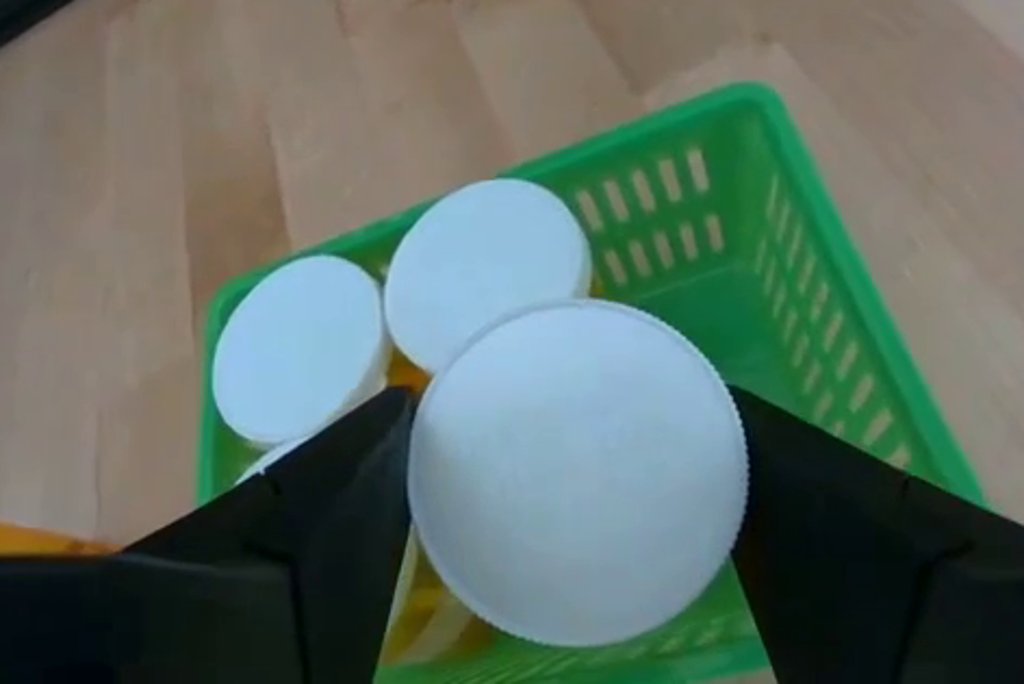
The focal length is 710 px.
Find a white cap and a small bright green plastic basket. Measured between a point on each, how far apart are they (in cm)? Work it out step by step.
White cap: pixel (578, 470), depth ~ 8.8 cm
Small bright green plastic basket: pixel (695, 194), depth ~ 17.6 cm
Offset across the image ~ 6.2 cm
Depth offset = 17.6 - 8.8 = 8.8 cm
Straight-line distance = sqrt(offset across the image**2 + depth offset**2) = sqrt(6.2**2 + 8.8**2) = 10.8 cm
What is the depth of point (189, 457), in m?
0.244
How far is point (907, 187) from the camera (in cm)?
18.8
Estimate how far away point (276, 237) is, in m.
0.276
